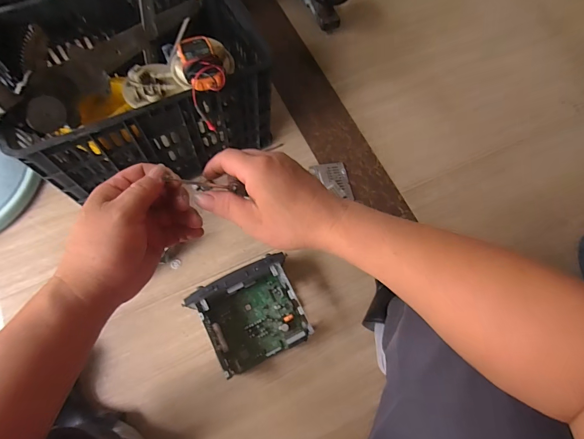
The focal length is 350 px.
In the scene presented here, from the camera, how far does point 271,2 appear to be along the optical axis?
42.58 inches

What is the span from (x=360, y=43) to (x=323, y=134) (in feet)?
1.187

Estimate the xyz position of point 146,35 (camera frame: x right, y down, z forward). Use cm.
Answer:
(-30.5, -38.4, 73.4)

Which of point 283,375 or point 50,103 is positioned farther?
point 283,375

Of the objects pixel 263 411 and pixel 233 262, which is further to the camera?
pixel 233 262

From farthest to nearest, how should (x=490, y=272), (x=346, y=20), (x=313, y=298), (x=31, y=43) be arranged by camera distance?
(x=346, y=20)
(x=313, y=298)
(x=31, y=43)
(x=490, y=272)

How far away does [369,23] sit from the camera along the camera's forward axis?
1.108 m

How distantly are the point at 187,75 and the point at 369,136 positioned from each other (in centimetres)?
52.7

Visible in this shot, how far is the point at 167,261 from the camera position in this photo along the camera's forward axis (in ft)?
2.609

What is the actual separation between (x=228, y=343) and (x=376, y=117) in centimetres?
70.0

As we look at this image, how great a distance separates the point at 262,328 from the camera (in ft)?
2.431

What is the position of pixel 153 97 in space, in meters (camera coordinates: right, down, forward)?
(-0.272, -0.241, 0.691)

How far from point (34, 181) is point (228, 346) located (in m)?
0.612

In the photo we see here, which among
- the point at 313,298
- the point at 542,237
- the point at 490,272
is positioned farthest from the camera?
the point at 542,237

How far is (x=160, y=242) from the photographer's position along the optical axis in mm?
333

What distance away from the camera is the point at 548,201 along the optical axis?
962 mm

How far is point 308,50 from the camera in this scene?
1047 millimetres

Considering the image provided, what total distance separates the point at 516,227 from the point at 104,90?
3.396 feet

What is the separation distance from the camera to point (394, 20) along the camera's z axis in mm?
1113

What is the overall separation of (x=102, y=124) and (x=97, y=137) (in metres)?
0.038

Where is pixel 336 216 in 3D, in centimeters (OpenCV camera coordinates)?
(3.6, -0.3, 28.5)

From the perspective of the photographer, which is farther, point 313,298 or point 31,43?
point 313,298

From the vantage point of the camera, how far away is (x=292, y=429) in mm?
703
